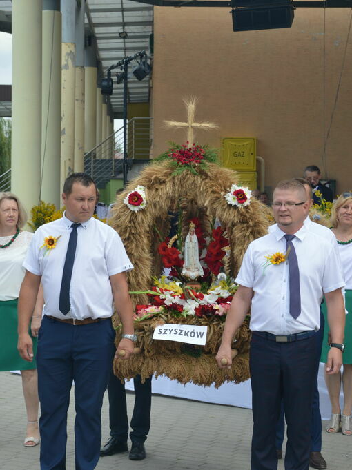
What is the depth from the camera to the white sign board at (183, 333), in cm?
539.1
